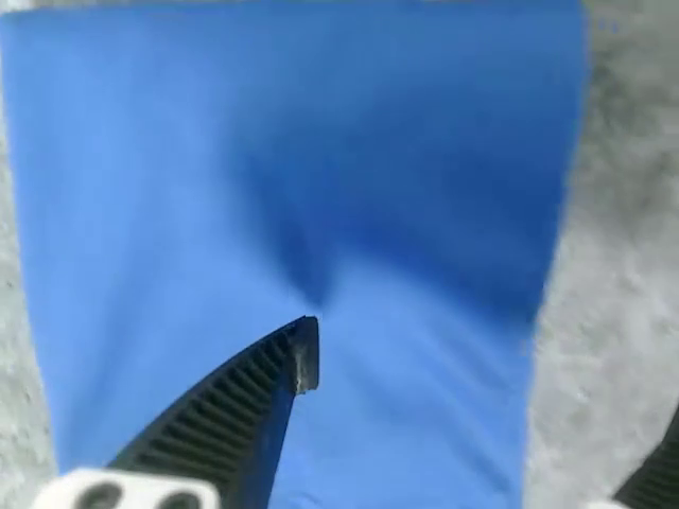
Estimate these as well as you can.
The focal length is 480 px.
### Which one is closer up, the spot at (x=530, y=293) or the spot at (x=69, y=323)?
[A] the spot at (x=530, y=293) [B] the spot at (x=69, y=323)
A

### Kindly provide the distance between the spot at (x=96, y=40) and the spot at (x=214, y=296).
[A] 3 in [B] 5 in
A

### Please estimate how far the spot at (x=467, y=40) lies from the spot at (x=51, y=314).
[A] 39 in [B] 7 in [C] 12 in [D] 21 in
B

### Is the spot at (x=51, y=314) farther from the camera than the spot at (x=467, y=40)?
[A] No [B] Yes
B

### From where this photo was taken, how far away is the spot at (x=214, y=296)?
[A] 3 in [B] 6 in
B

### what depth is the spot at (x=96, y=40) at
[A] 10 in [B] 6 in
B

